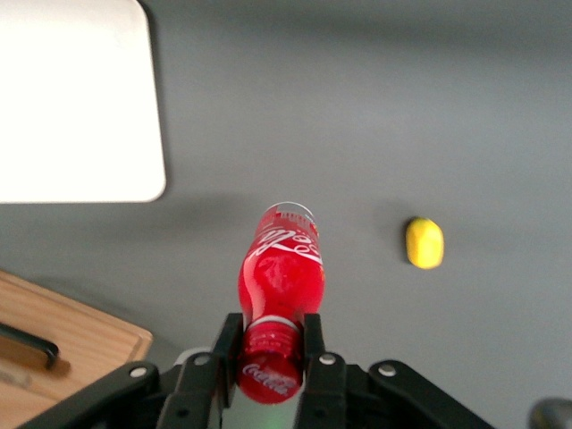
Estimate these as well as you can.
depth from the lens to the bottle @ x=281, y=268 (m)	0.182
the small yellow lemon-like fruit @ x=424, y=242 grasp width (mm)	59
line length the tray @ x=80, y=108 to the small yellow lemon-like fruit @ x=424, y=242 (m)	0.518
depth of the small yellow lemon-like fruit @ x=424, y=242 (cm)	51.5
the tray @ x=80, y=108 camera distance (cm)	45.7
